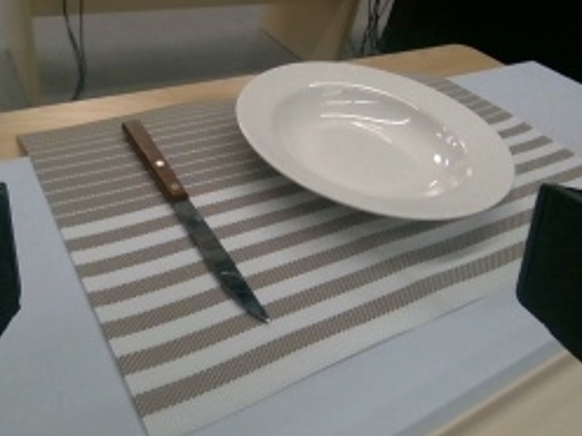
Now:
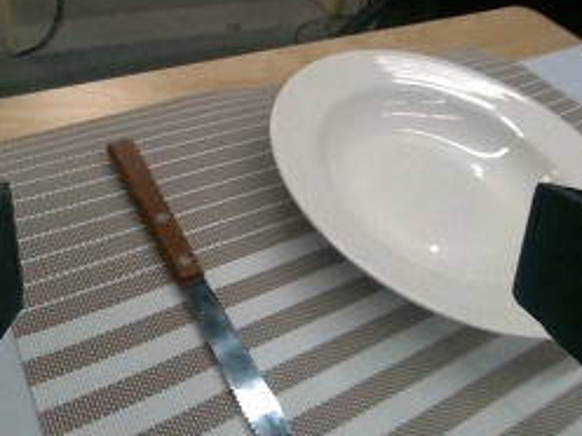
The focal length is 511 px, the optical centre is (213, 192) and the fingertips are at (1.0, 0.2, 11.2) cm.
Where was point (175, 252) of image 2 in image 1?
[168, 183]
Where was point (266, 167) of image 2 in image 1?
[238, 141]
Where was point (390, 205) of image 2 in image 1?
[329, 160]
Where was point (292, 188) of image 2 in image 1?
[253, 144]
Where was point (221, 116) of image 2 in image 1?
[206, 111]
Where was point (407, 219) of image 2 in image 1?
[342, 168]
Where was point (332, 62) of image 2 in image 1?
[281, 70]
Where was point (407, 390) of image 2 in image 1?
[332, 264]
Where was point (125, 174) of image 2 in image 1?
[134, 141]
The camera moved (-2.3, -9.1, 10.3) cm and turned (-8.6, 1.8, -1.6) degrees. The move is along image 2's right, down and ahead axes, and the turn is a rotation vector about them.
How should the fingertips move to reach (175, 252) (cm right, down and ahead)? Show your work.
Match in image 1: (168, 183)
Lens distortion: small
Corrected for the turn = (168, 183) rotated by (8.6, -1.8, 1.6) degrees = (152, 104)
Disparity in y = 104 - 252 = -148 px
Pixels from centre = 104 - 192 = -88 px
Depth = (focal length × move down - pixels from centre × move ahead) / disparity = (511 × (-9.1) - (-88) × 10.3) / (-148) = (-4650.1 - (-906.4)) / (-148) = -3743.7 / (-148) = 25.3 cm
Right of the camera = (x - centre x) × depth / focal length = (175 - 213) × 25.3 / 511 = -1.9 cm
Down from the camera = (y - centre y) × depth / focal length = (252 - 192) × 25.3 / 511 = 3.0 cm
From the fingertips = (right, down, depth) - fingertips = (-1.9, 3.0, 25.3) - (1.0, 0.2, 11.2) = (-2.9, 2.8, 14.1) cm
Between the fingers? no
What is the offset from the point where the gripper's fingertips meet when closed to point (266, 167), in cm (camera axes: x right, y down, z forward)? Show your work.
Match in image 1: (238, 141)
Lens distortion: small
Corrected for the turn = (238, 141) rotated by (8.6, -1.8, 1.6) degrees = (225, 62)
Disparity in y = 62 - 167 = -105 px
Pixels from centre = 62 - 192 = -130 px
Depth = (focal length × move down - pixels from centre × move ahead) / disparity = (511 × (-9.1) - (-130) × 10.3) / (-105) = (-4650.1 - (-1339)) / (-105) = -3311.1 / (-105) = 31.5 cm
Right of the camera = (x - centre x) × depth / focal length = (266 - 213) × 31.5 / 511 = 3.3 cm
Down from the camera = (y - centre y) × depth / focal length = (167 - 192) × 31.5 / 511 = -1.5 cm
From the fingertips = (right, down, depth) - fingertips = (3.3, -1.5, 31.5) - (1.0, 0.2, 11.2) = (2.3, -1.7, 20.3) cm
Between the fingers? no
